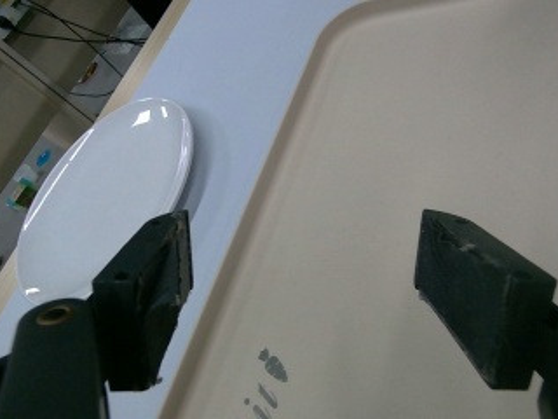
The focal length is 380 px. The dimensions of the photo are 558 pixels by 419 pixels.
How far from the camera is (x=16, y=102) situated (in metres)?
1.325

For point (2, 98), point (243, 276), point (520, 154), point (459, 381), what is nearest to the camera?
point (459, 381)

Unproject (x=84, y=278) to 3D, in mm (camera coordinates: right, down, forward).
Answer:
(-152, 54, 293)

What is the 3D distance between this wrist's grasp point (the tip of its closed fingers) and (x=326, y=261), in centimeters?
9.2

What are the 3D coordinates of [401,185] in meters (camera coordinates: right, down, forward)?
(0.066, -0.013, 0.203)

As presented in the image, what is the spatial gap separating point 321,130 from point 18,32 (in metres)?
1.495

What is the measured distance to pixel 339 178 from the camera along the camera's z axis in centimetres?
22.5

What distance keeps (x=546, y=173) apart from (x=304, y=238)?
12.0cm

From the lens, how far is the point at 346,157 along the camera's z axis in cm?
23.1

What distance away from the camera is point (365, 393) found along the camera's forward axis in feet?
0.531

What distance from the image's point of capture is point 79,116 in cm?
151.5

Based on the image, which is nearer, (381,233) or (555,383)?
(555,383)

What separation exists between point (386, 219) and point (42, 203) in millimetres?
324

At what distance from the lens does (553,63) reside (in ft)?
0.640

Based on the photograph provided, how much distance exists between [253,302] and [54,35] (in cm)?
157.2

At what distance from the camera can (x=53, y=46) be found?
54.07 inches

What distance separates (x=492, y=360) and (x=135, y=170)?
0.320 m

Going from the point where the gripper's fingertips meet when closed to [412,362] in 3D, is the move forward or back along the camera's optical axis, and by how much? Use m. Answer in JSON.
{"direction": "forward", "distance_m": 0.046}

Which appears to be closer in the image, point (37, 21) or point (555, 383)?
point (555, 383)

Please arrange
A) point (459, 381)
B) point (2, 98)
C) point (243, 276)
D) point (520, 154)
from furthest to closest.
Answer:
1. point (2, 98)
2. point (243, 276)
3. point (520, 154)
4. point (459, 381)

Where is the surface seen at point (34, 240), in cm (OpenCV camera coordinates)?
(-22.5, 2.8, 34.3)

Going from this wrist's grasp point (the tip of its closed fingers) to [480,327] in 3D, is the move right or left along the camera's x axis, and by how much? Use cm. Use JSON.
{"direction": "right", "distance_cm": 3.1}

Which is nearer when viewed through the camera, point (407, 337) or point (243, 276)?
point (407, 337)

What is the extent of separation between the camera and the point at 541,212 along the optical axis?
6.47 inches

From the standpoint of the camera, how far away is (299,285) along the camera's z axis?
20.3cm

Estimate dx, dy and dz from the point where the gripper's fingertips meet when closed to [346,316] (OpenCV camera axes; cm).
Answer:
(2.4, 4.4, 6.9)

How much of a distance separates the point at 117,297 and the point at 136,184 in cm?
27.4
